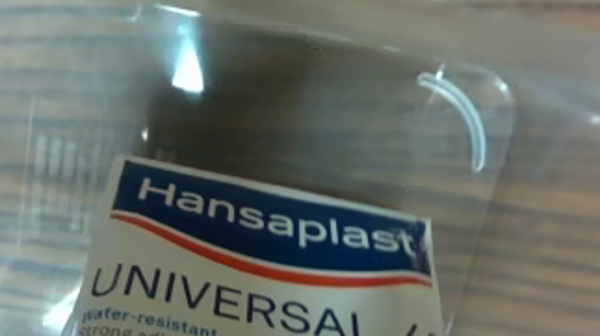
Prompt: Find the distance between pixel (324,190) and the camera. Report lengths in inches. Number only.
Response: 6.8

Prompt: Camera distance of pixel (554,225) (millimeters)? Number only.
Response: 180

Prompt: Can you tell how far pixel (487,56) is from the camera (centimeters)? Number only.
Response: 16.4

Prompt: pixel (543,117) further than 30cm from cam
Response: nope

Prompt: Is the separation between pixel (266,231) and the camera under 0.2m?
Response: yep

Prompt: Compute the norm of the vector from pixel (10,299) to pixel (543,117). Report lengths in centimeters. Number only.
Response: 16.3

